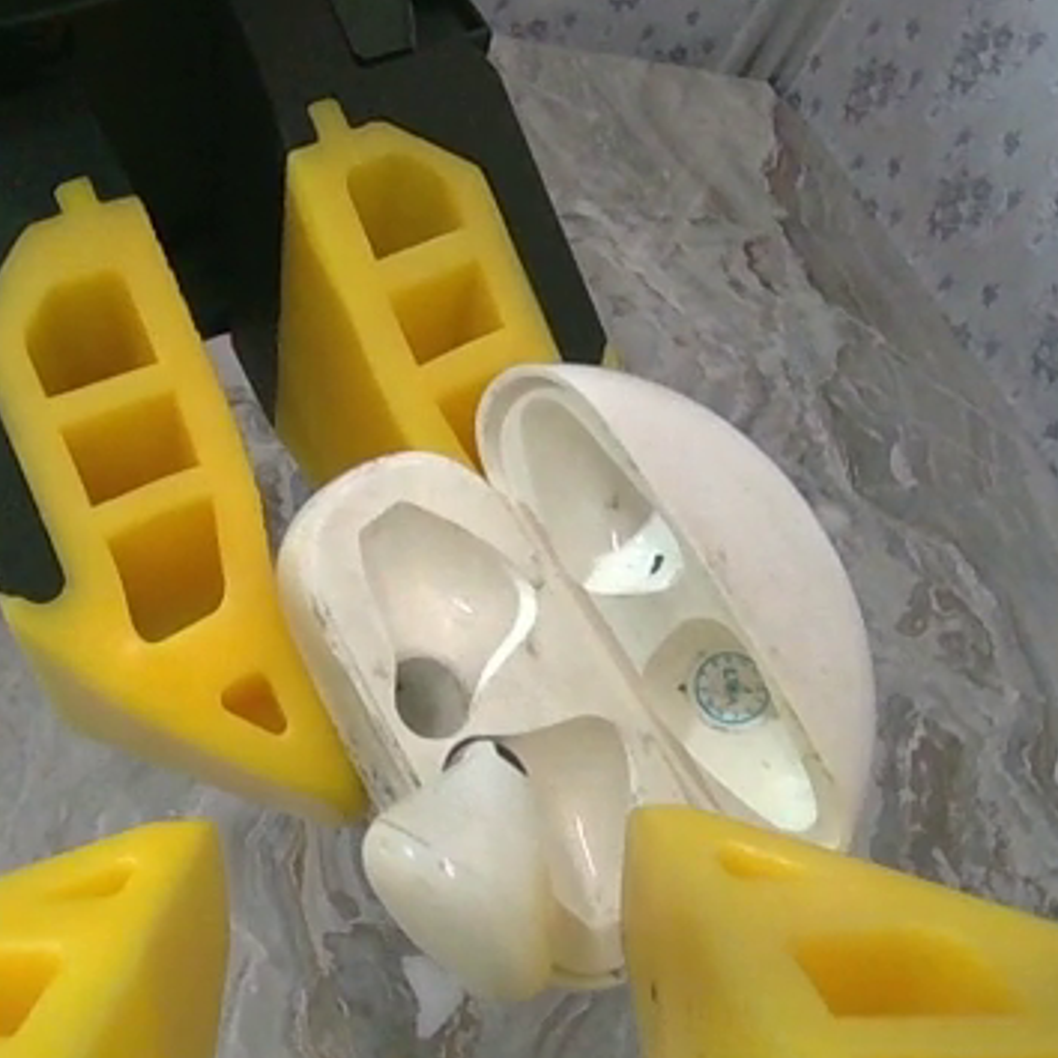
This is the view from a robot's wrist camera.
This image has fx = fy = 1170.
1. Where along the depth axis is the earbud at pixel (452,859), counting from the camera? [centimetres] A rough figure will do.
About 8cm.
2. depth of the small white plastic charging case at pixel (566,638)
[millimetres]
The camera is 100mm from the small white plastic charging case at pixel (566,638).
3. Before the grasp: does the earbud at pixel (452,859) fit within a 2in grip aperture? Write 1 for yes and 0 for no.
1
